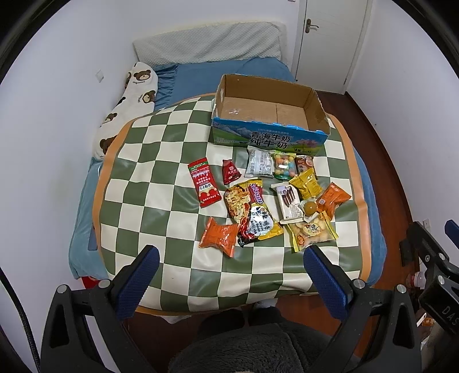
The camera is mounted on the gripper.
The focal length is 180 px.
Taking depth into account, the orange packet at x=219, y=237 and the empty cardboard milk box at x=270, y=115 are 50.0 cm apart.
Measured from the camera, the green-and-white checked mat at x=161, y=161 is 55.6 cm away.
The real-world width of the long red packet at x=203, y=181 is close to 6.1 cm.
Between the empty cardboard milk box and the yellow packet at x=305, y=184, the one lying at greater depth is the empty cardboard milk box.
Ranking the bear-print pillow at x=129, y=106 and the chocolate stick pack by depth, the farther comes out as the bear-print pillow.
